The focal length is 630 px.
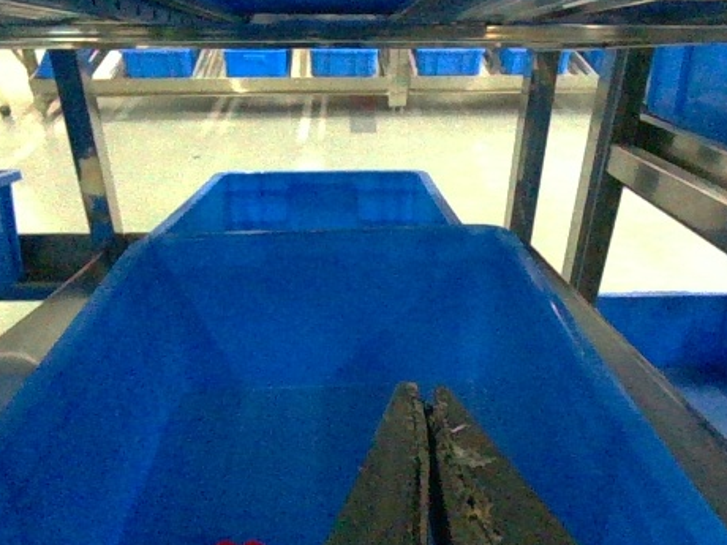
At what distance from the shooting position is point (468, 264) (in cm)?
57.5

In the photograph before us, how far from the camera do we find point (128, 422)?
1.519 feet

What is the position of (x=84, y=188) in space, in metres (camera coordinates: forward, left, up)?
(0.967, 0.427, 0.128)

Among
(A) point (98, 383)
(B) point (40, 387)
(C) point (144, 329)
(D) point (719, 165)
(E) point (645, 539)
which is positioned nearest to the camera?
(E) point (645, 539)

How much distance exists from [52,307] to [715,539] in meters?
0.759

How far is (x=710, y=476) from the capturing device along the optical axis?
1.539ft

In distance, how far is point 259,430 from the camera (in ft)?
1.858

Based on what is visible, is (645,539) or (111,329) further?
(111,329)

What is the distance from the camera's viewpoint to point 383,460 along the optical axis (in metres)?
0.080

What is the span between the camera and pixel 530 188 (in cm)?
100.4

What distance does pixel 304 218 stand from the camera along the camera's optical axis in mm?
1023

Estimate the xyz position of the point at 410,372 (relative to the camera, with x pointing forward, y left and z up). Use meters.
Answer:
(0.626, -0.045, -0.098)

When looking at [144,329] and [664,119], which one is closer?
[144,329]

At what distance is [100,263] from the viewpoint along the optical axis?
960 mm

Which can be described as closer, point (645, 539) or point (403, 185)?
point (645, 539)

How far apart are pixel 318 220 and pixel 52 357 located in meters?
0.682

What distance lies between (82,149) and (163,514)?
2.114 feet

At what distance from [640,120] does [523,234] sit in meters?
0.241

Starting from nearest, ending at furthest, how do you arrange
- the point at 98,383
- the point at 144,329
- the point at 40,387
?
the point at 40,387 → the point at 98,383 → the point at 144,329

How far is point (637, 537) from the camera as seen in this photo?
11.55 inches

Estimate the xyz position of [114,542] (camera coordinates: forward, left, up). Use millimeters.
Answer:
(432, 169, -184)

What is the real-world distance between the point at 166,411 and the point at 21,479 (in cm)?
24.4

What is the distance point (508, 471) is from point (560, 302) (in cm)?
36.3
